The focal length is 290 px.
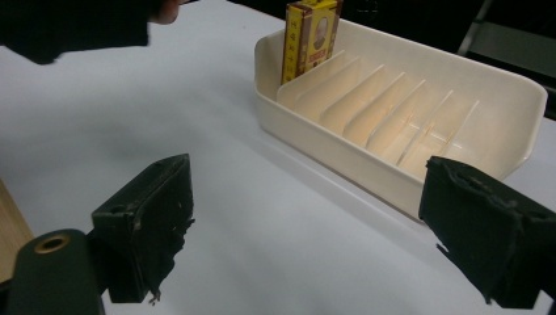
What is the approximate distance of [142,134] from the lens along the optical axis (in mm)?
310

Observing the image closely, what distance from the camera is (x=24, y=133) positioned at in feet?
0.994

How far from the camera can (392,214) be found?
251mm

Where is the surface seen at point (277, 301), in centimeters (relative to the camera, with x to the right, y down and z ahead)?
(0.0, 9.9, 19.6)

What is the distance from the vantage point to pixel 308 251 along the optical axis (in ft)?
0.731

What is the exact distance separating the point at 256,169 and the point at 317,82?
0.389 feet

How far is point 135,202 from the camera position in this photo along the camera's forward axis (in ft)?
0.210

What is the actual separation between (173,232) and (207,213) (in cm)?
17.0

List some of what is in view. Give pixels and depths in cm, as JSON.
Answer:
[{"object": "box", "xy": [310, 36], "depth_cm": 27.8}, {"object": "tray", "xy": [341, 147], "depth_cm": 24.8}]

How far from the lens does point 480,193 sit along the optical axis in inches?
2.71

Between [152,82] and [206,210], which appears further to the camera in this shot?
[152,82]

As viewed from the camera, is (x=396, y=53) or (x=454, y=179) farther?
(x=396, y=53)

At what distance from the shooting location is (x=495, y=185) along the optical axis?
7.1cm

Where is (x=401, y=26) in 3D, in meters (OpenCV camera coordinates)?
(0.740, -0.774, 1.685)

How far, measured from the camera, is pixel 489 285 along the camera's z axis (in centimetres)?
6.6

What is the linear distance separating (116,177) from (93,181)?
1.9 cm

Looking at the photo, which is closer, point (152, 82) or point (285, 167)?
point (285, 167)

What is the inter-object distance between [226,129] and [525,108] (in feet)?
0.930
